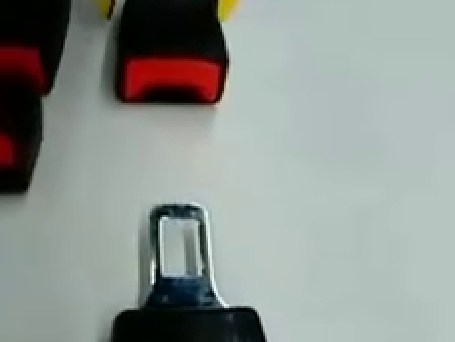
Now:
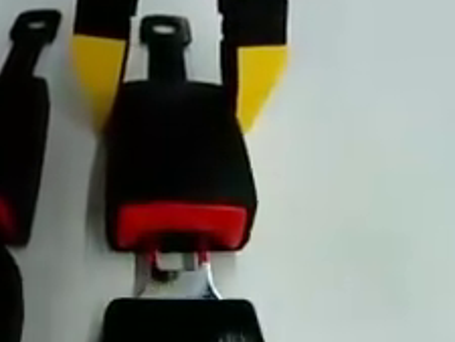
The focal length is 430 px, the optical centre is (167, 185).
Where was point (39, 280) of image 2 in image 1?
[59, 115]
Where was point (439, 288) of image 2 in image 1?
[385, 155]
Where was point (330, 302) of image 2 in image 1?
[287, 149]
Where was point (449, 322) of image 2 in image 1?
[394, 182]
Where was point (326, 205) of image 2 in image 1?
[287, 84]
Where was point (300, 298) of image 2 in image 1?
[262, 142]
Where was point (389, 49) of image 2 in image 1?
out of view
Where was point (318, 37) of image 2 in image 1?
out of view
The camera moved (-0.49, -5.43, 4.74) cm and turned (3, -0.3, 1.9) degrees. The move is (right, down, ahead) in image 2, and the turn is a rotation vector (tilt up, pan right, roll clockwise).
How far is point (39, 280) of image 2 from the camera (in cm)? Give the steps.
In image 1: (59, 115)
Lens distortion: too large to triangulate
Depth by eye ≈ 15.1 cm
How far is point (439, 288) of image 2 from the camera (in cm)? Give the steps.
In image 1: (385, 155)
Lens distortion: too large to triangulate
Depth by eye ≈ 15.9 cm
